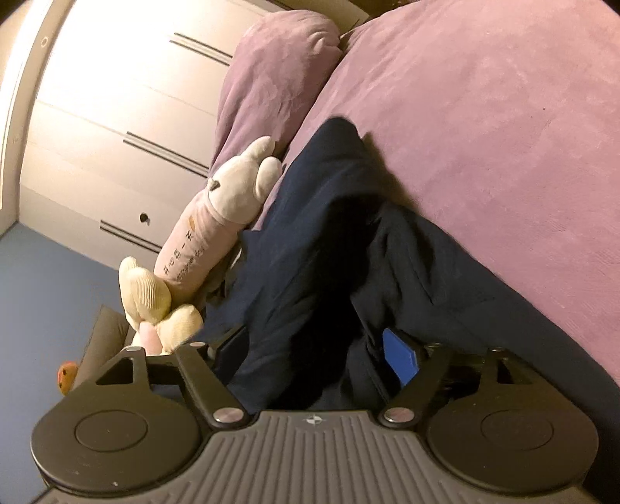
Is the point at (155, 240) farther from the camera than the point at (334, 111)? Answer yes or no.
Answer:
yes
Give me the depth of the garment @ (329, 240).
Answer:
0.5 feet
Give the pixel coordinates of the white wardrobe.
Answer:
(116, 97)
